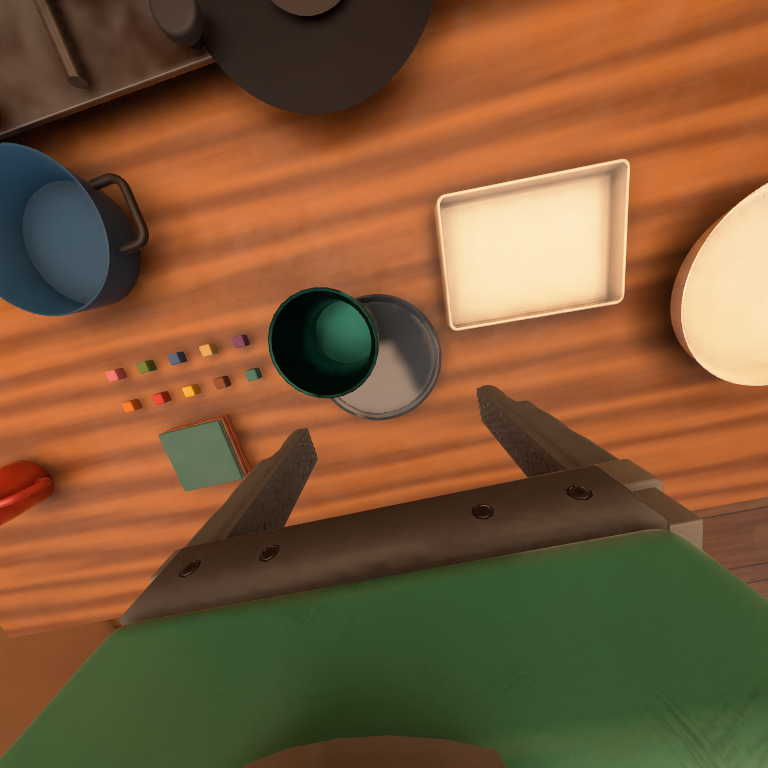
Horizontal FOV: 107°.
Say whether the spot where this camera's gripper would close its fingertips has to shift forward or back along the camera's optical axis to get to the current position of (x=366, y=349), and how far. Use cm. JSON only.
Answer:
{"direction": "forward", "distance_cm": 20.6}

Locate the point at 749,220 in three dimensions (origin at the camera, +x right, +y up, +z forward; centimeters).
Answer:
(44.3, 19.8, 34.2)

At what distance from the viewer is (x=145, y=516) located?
1.620 feet

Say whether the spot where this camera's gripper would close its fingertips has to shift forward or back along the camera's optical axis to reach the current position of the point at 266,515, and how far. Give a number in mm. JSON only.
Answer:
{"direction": "back", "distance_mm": 64}

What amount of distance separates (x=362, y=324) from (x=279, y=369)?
0.154m

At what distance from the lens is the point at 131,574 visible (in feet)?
1.735

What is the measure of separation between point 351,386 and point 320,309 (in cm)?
13.7

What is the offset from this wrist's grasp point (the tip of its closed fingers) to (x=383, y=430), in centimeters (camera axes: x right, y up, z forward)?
(-0.7, -4.6, 25.8)

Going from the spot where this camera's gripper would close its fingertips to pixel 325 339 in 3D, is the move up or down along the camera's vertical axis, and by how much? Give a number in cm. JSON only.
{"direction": "up", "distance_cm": 8.8}

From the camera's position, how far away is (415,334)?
39.7 centimetres

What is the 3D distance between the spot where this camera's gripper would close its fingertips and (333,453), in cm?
29.7

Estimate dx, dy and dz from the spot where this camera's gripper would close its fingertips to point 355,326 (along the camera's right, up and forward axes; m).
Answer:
(-0.045, 0.105, 0.199)

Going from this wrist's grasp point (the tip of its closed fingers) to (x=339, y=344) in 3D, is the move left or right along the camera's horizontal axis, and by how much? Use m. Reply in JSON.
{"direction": "left", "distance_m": 0.068}

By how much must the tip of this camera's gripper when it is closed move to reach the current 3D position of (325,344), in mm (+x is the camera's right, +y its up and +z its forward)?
(-87, 81, 206)

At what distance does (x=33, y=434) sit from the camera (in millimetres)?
457

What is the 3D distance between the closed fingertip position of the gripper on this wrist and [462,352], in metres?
0.258

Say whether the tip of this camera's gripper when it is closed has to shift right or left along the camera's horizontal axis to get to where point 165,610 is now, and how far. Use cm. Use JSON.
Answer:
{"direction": "left", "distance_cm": 5.2}

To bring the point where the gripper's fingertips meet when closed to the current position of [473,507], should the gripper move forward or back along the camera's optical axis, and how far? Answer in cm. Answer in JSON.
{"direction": "back", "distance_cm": 12.0}

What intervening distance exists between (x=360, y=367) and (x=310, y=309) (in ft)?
0.276

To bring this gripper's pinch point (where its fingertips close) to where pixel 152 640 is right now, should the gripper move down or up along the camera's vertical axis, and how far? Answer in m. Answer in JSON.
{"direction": "down", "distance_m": 0.020}
